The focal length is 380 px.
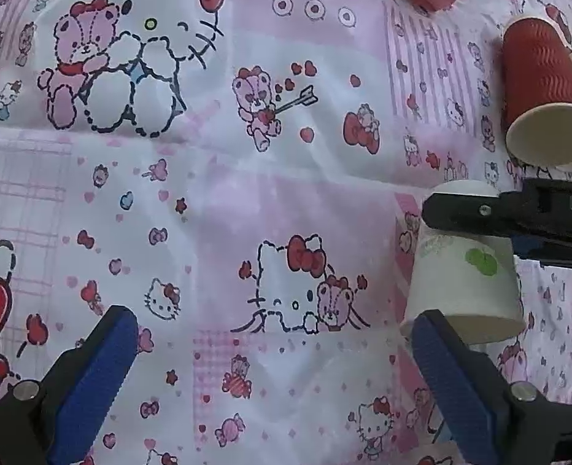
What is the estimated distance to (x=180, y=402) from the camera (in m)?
0.16

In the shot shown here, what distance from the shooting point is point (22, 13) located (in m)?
0.16

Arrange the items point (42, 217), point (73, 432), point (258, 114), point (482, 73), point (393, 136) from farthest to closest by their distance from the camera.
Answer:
1. point (482, 73)
2. point (393, 136)
3. point (258, 114)
4. point (42, 217)
5. point (73, 432)

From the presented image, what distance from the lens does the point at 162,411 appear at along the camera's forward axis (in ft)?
0.51

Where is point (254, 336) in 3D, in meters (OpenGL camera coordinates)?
(-0.015, -0.051, -0.181)

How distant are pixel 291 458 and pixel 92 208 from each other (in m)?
0.16

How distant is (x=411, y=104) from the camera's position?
0.24 metres

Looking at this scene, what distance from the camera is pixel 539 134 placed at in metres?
0.24

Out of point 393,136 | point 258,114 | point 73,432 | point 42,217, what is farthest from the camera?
point 393,136

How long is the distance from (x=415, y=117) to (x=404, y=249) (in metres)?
0.09

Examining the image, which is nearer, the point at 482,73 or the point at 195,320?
the point at 195,320

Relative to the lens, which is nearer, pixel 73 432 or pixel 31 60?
pixel 73 432

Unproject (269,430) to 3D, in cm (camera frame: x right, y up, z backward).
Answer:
(-0.8, -9.9, -17.0)

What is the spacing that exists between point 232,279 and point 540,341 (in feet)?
0.84

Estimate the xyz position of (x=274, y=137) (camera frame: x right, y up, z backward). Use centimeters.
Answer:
(-0.6, 5.3, -20.5)

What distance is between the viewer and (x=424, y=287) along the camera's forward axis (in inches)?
7.03

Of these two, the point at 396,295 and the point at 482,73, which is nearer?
the point at 396,295

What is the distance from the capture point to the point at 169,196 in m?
0.17

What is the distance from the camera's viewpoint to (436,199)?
0.18 metres

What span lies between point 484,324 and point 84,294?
0.621 feet

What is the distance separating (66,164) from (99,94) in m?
0.04

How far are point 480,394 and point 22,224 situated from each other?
188 mm

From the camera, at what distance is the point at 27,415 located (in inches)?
2.37
